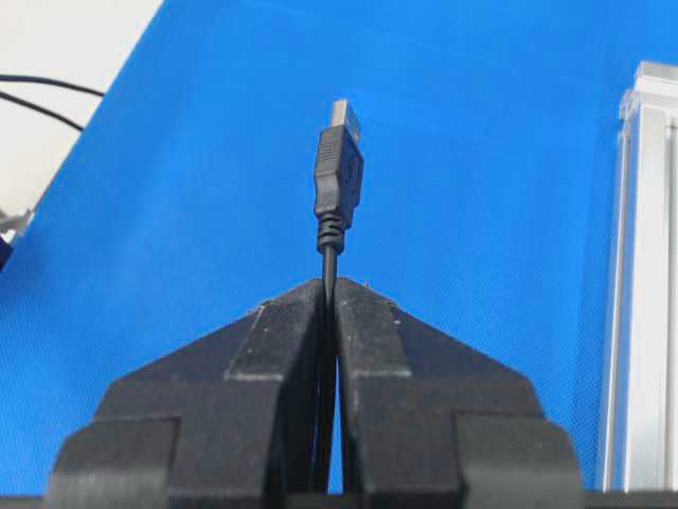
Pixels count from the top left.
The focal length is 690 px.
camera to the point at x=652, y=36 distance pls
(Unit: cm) approx. 34.1 cm
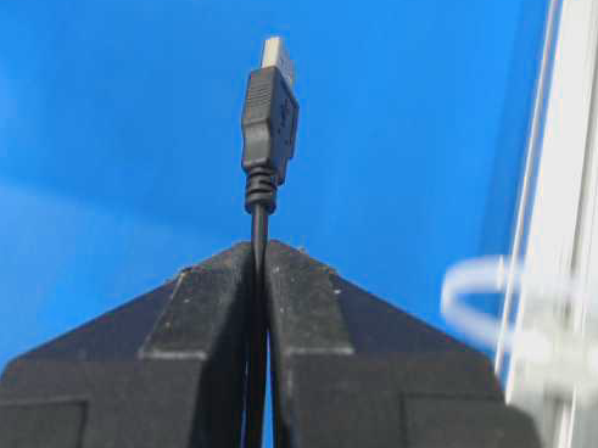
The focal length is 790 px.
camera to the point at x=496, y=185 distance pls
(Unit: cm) approx. 28.5 cm
